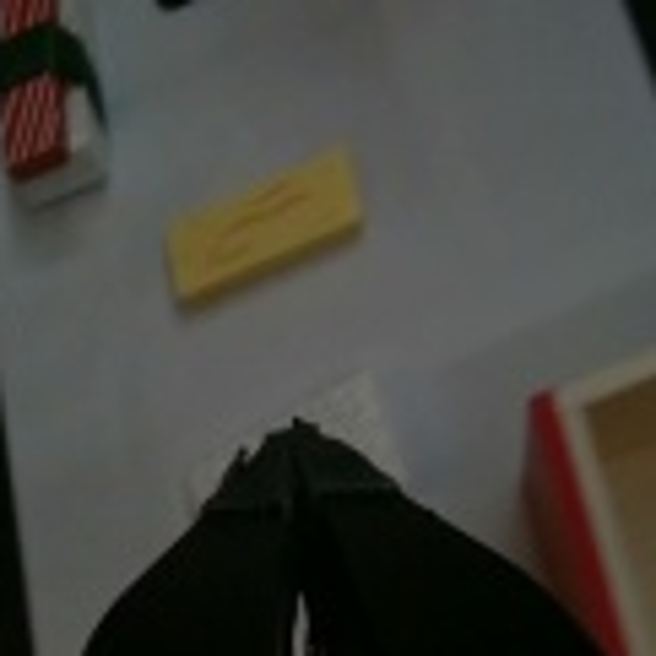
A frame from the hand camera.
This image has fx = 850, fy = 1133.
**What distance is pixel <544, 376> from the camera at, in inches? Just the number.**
11.9

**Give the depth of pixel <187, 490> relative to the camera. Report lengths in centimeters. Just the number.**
32.4

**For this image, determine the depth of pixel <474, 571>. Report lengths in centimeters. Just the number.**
9.4

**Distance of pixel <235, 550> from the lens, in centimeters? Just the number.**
9.9

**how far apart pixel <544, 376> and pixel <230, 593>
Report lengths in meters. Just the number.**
0.227

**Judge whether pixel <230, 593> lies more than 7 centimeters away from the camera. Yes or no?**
yes

